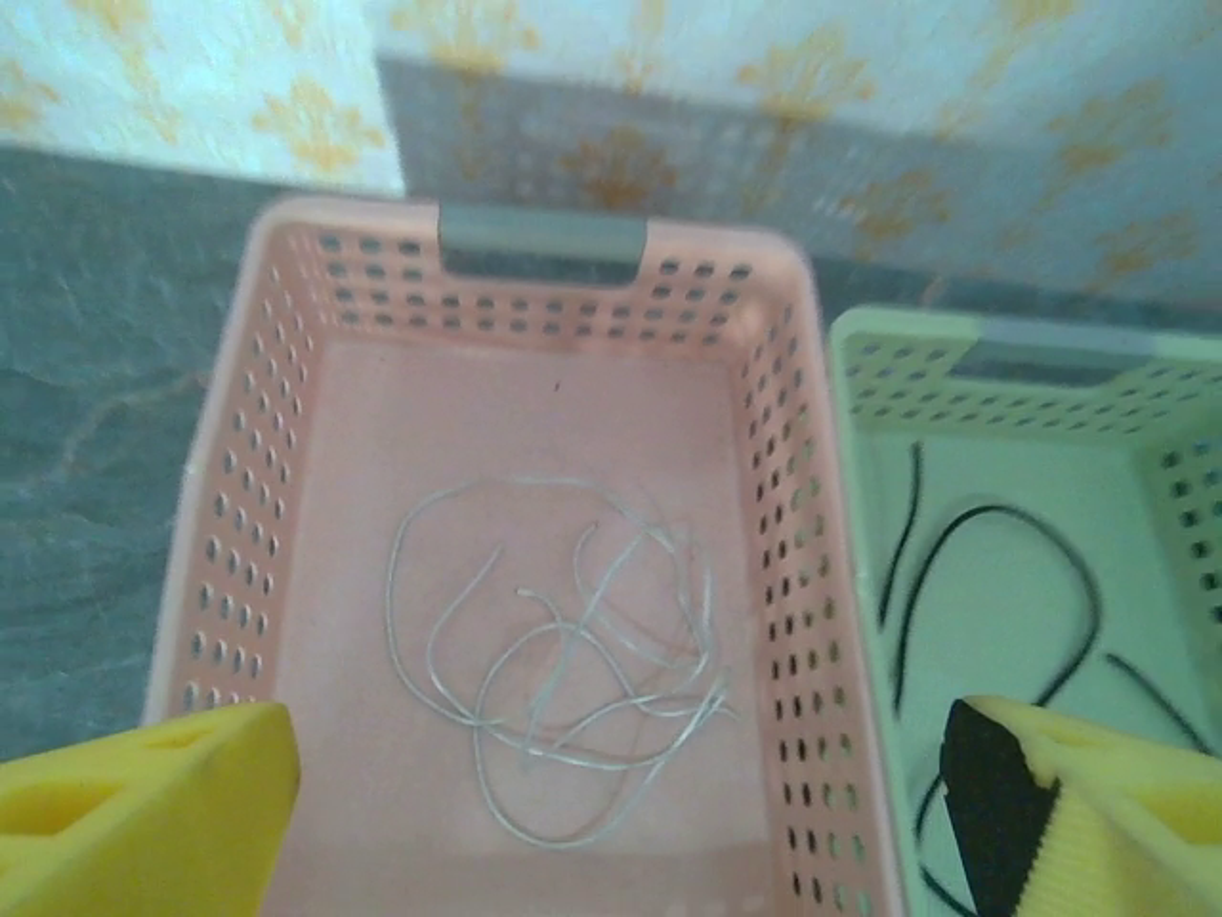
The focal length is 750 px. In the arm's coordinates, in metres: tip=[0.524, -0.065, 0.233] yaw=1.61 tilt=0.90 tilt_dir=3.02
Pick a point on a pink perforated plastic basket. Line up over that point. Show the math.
Pink perforated plastic basket: pixel (228, 535)
Where the gripper would land: (510, 781)
Offset right in the picture ~ -0.098 m
Offset up in the picture ~ 0.071 m
Picture right, in the arm's axes = (cos(yaw), sin(yaw)) = (cos(1.61), sin(1.61)) = (-0.039, 0.999)
Picture up, in the arm's axes = (-sin(yaw), cos(yaw)) = (-0.999, -0.039)
Move = offset right * picture right + offset up * picture up = -0.098 * (-0.039, 0.999) + 0.071 * (-0.999, -0.039) = (-0.067, -0.101) m
Goal = tip + move = (0.524, -0.065) + (-0.067, -0.101) = (0.457, -0.166) m
Length of the move = sqrt((-0.067)**2 + (-0.101)**2) = 0.121 m
Already lined up (within 0.02 m)? 0.121 >= 0.02, so no
